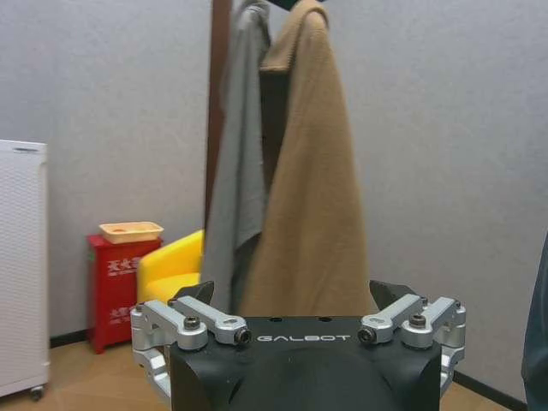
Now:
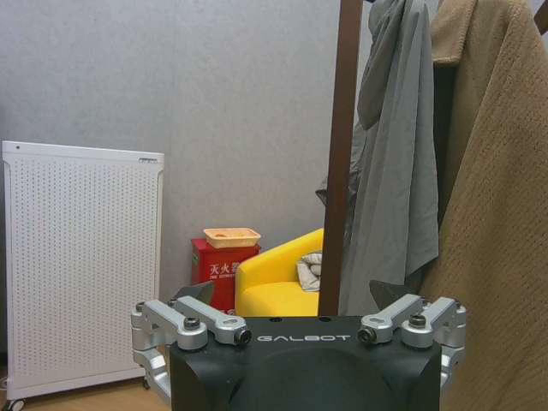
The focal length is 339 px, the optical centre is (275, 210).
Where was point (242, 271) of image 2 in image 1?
[144, 265]
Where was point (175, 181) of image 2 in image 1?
[64, 173]
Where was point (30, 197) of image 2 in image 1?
out of view
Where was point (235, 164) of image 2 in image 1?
[133, 156]
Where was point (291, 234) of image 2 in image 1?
[196, 226]
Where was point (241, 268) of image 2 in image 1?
[143, 263]
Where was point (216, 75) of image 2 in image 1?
[107, 61]
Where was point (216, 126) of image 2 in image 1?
[109, 115]
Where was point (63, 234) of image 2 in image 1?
out of view
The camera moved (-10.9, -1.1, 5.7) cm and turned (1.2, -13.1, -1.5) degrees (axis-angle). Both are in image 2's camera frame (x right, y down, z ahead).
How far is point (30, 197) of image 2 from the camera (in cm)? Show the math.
Match in image 1: out of view, so can't triangulate
Depth by eye ≈ 135.6 cm
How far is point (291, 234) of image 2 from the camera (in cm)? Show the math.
Match in image 1: (196, 226)
Lens distortion: small
With the camera's turn undone = (196, 226) rotated by (-1.2, 13.1, 1.5) degrees = (274, 232)
Parallax in x = 274 - 291 = -17 px
Pixels from centre = 274 - 275 = -1 px
Depth = (focal length * move right - pixels from centre * move ahead) / parallax = (339 * (-10.9) - (-1) * 5.7) / (-17) = (-3695.1 - (-5.7)) / (-17) = -3689.4 / (-17) = 217.0 cm
